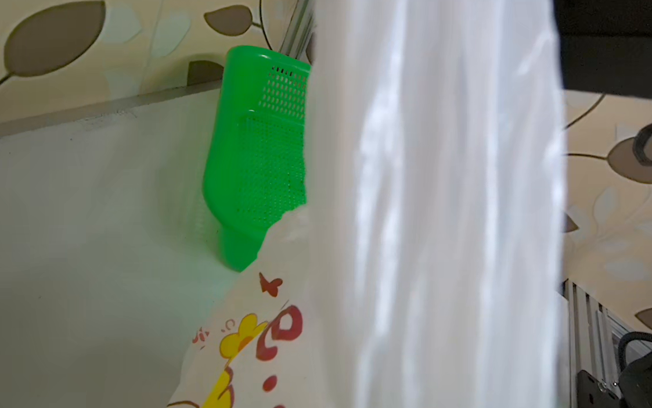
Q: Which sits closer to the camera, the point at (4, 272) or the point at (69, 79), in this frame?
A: The nearer one is the point at (4, 272).
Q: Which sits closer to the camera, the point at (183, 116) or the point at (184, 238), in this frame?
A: The nearer one is the point at (184, 238).
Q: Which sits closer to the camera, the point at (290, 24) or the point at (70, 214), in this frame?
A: The nearer one is the point at (70, 214).
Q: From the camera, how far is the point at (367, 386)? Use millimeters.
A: The camera is 63 mm from the point at (367, 386).
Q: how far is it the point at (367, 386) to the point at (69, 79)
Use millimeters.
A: That's roughly 574 mm.
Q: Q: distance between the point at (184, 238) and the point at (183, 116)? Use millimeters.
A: It comes to 212 mm.
